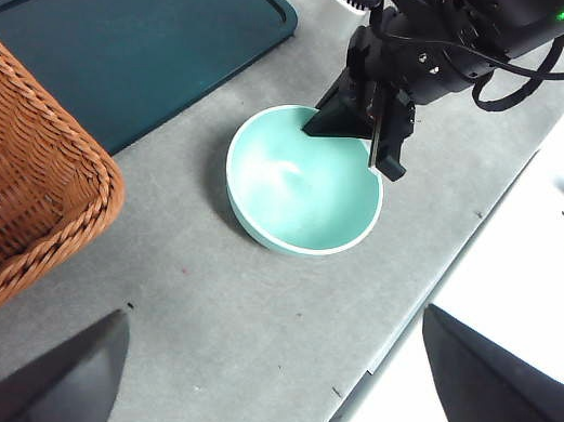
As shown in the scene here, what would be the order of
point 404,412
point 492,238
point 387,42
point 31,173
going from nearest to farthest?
1. point 387,42
2. point 31,173
3. point 404,412
4. point 492,238

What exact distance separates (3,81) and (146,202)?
12.2 cm

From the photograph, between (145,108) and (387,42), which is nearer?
(387,42)

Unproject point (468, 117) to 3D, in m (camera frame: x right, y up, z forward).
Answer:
(0.193, 0.097, 0.512)

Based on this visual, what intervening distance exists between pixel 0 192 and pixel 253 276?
185 mm

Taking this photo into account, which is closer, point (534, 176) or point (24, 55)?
point (24, 55)

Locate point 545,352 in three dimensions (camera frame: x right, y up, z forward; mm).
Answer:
(224, -121, 426)

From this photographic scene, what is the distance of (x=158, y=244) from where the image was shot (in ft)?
1.184

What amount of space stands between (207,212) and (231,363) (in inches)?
4.48

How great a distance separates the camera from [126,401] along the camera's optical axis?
0.315 m

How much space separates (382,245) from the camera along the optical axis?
42.1cm

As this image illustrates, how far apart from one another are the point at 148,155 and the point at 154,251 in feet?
0.261

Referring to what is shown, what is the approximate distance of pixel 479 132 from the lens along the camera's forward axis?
50.8cm

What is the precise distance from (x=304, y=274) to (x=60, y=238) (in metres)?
0.183

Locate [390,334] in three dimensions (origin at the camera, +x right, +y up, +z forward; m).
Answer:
(0.085, -0.097, 0.389)

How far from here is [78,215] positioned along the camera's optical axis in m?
0.295

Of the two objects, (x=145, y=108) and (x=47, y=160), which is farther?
(x=145, y=108)

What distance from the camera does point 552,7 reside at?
0.252m

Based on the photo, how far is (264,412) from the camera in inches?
13.30

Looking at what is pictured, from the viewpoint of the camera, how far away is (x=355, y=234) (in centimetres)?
36.1

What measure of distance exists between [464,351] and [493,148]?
454 mm

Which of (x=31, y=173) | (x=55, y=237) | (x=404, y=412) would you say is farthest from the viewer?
(x=404, y=412)

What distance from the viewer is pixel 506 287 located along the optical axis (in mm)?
441
